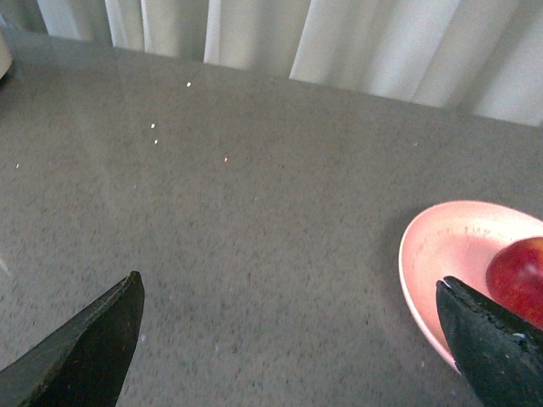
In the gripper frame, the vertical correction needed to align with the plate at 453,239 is 6 in down.
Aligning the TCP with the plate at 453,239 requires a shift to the right.
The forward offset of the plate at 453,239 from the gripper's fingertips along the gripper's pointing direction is 10 in.
